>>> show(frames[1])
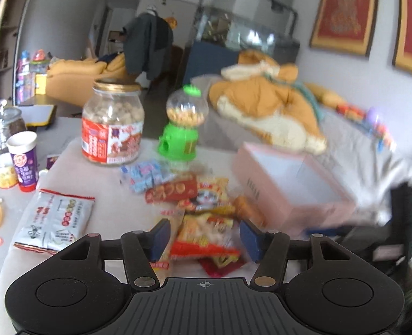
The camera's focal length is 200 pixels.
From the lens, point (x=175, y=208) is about 282 mm away.
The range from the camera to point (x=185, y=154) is 421 mm.
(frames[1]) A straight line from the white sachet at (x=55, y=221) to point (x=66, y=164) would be 157 mm long.
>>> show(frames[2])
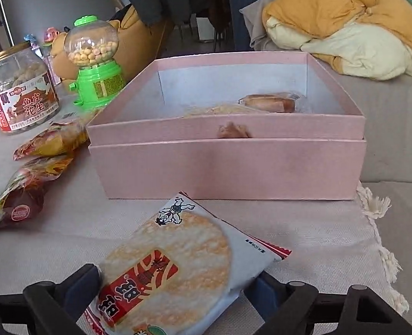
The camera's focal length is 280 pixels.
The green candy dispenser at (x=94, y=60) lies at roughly 387 mm from the camera.
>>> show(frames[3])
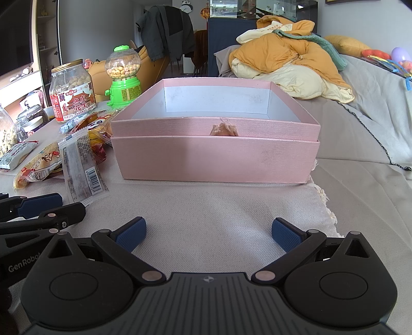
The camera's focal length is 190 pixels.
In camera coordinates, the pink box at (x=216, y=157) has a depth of 173 mm.
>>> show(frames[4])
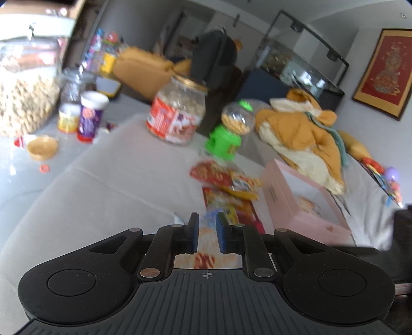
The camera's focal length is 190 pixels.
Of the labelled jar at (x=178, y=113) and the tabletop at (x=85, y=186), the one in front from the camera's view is the tabletop.
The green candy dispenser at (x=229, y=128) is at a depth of 461 mm.
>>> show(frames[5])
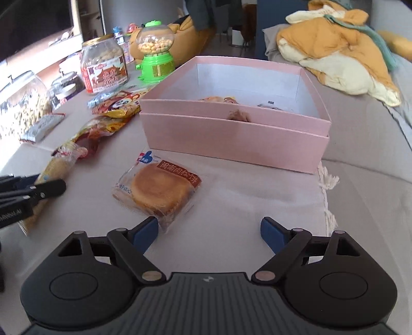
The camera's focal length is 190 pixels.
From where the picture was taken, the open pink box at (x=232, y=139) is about 188 mm away.
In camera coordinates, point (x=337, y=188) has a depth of 277 mm.
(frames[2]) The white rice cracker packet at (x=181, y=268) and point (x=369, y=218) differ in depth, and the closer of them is the white rice cracker packet at (x=181, y=268).
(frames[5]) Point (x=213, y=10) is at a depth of 990 mm.
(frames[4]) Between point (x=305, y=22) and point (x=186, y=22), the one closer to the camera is point (x=305, y=22).
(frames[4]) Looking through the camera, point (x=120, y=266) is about 59 mm away.
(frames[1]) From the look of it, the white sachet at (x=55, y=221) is 180 mm from the camera.
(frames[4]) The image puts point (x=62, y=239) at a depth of 144 mm.
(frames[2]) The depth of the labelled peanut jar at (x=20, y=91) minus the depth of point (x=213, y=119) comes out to 188 mm.
